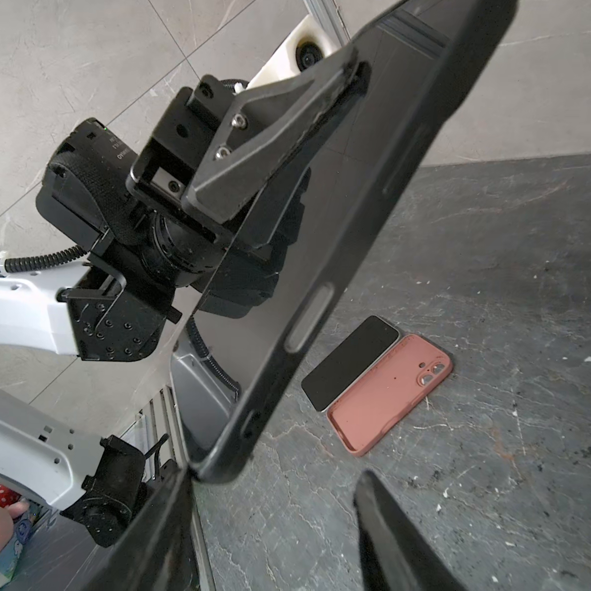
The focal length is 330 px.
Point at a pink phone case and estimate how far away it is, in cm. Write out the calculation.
Position in the image: (415, 366)
Edges: (339, 437), (435, 346)
Span in pixels = sqrt((435 - 339)^2 + (437 - 346)^2) = 132 px
Real span: about 15.3 cm
Depth = focal length * real span / span in pixels = 330 * 15.3 / 132 = 38.2 cm
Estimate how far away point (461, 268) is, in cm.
46.0
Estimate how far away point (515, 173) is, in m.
0.526
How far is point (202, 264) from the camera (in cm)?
20.2
